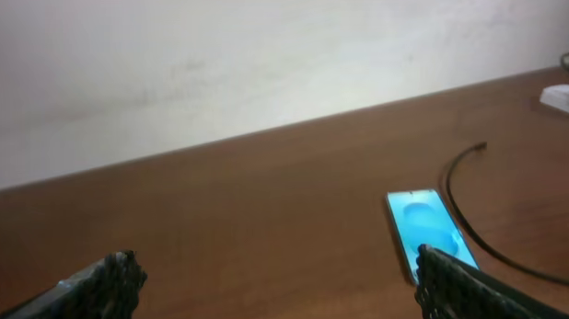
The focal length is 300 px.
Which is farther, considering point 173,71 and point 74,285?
point 173,71

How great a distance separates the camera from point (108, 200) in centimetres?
51.6

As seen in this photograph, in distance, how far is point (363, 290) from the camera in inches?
12.41

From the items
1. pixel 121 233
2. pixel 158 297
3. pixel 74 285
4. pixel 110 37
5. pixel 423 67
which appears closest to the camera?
pixel 74 285

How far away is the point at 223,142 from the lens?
0.637 metres

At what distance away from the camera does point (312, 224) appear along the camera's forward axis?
1.329ft

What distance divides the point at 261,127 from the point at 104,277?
1.943 ft

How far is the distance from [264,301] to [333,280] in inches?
3.09

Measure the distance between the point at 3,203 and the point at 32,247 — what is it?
7.73 inches

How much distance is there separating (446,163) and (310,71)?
0.313 meters

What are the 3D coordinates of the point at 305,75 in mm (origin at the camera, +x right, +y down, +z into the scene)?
(43, -175, 624)

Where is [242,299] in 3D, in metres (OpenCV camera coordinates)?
(-0.046, 0.154, 0.327)

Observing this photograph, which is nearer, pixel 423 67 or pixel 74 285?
pixel 74 285

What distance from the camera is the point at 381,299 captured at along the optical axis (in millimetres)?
305

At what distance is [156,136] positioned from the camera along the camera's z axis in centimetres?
62.0

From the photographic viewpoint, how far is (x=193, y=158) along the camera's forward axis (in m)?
0.598

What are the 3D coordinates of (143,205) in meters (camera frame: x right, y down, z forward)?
(-0.235, 0.076, 0.493)

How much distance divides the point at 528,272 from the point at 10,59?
79.2 cm

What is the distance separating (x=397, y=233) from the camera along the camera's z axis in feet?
1.220

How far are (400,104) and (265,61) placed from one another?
12.57 inches

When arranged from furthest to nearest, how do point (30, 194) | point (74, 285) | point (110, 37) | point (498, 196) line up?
point (30, 194)
point (110, 37)
point (498, 196)
point (74, 285)

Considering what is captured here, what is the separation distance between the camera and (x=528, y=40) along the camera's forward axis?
68.3 centimetres

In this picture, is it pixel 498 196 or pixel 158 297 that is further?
pixel 498 196
